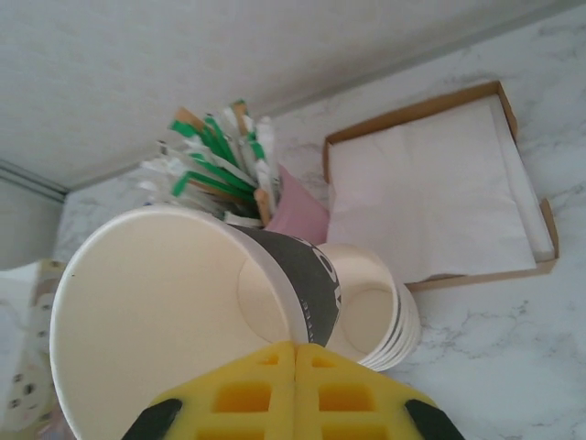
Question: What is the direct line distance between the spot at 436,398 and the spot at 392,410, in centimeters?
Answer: Around 36.3 cm.

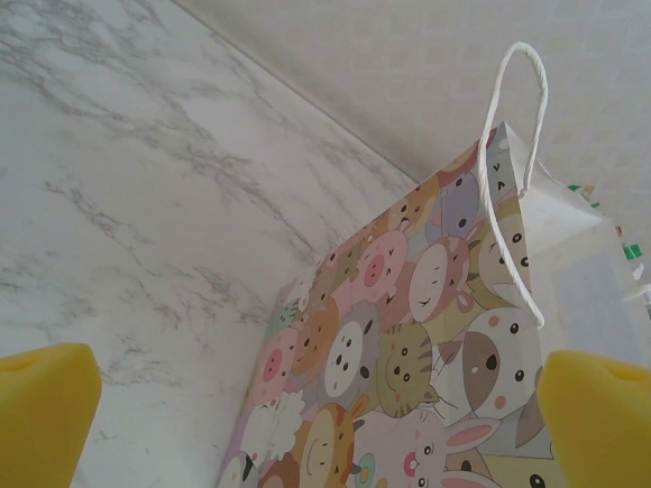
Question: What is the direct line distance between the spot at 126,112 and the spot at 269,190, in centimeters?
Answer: Around 16.9 cm.

